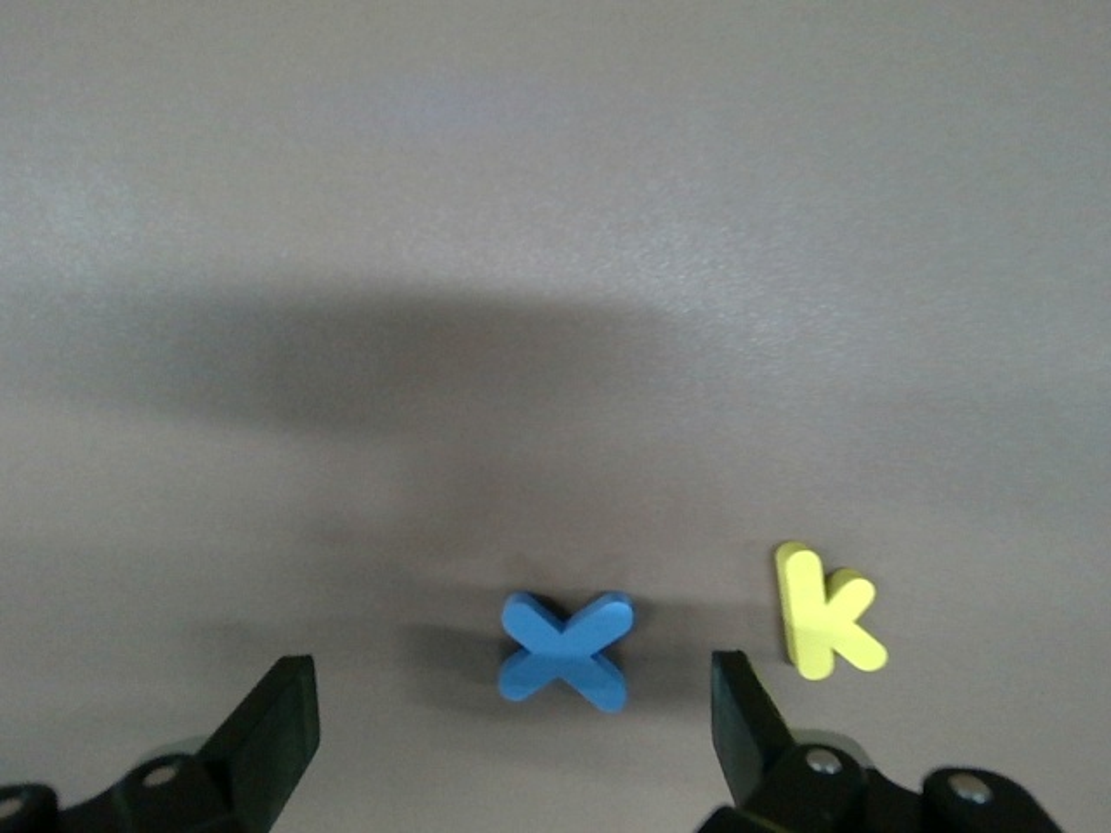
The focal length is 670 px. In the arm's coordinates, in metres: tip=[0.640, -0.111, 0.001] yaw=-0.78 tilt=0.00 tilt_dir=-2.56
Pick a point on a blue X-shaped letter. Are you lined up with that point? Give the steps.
Blue X-shaped letter: pixel (558, 649)
Spot straight below the gripper: (514, 664)
Gap right in the image ≈ 0.011 m
Gap up in the image ≈ 0.005 m
Image right, in the arm's axes = (cos(yaw), sin(yaw)) = (cos(-0.78), sin(-0.78)) = (0.711, -0.703)
Image up, in the arm's axes = (-sin(yaw), cos(yaw)) = (0.703, 0.711)
Move = gap right × image right + gap up × image up = 0.011 × (0.711, -0.703) + 0.005 × (0.703, 0.711) = (0.011, -0.004) m
Goal = tip + move = (0.640, -0.111) + (0.011, -0.004) = (0.651, -0.115) m
Length of the move = √(0.011² + (-0.004)²) = 0.012 m
Lined up (within 0.02 m)? 0.012 < 0.02, so yes
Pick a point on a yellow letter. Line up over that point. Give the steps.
Yellow letter: pixel (823, 611)
Spot straight below the gripper: (514, 664)
Gap right in the image ≈ 0.074 m
Gap up in the image ≈ 0.013 m
Image right, in the arm's axes = (cos(yaw), sin(yaw)) = (cos(-0.78), sin(-0.78)) = (0.711, -0.703)
Image up, in the arm's axes = (-sin(yaw), cos(yaw)) = (0.703, 0.711)
Move = gap right × image right + gap up × image up = 0.074 × (0.711, -0.703) + 0.013 × (0.703, 0.711) = (0.062, -0.043) m
Goal = tip + move = (0.640, -0.111) + (0.062, -0.043) = (0.702, -0.154) m
Length of the move = √(0.062² + (-0.043)²) = 0.075 m
Lined up to begin with (within 0.02 m)? 0.075 ≥ 0.02, so no
